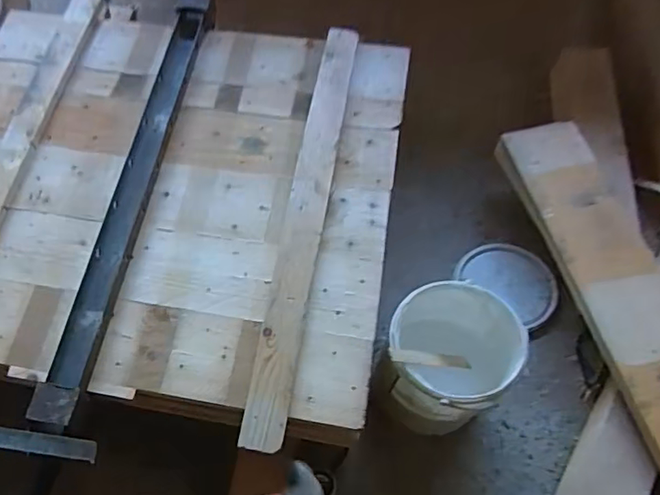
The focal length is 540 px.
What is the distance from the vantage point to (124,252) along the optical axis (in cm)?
82.5

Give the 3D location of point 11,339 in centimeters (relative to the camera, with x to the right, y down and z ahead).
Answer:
(-47.3, 13.3, 73.3)

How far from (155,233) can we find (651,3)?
1.29 meters

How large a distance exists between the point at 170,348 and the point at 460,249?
610 mm

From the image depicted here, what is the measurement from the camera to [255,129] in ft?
3.28

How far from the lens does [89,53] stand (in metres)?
1.07

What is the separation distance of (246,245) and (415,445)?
0.43 m

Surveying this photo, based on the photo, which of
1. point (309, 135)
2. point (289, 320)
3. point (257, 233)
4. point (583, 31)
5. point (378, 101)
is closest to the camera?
point (289, 320)

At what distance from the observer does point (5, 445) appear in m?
0.60

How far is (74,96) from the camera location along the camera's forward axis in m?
1.02

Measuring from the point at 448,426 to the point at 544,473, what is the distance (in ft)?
0.52

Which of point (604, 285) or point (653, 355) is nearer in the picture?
point (653, 355)

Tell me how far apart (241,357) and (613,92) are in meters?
0.94

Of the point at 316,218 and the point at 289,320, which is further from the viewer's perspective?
the point at 316,218

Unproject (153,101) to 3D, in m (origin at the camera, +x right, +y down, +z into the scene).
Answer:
(-0.330, -0.263, 1.012)

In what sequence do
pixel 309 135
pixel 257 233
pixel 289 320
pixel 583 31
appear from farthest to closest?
pixel 583 31 > pixel 309 135 > pixel 257 233 > pixel 289 320

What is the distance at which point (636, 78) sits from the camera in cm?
131.4

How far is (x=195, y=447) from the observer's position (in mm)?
791

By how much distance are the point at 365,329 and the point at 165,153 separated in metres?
0.46

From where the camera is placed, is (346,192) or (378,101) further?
(378,101)

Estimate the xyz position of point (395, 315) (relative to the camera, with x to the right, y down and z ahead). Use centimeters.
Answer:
(8.9, 10.2, 80.6)

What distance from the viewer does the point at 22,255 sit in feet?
2.68

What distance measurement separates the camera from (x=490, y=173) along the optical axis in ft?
4.01
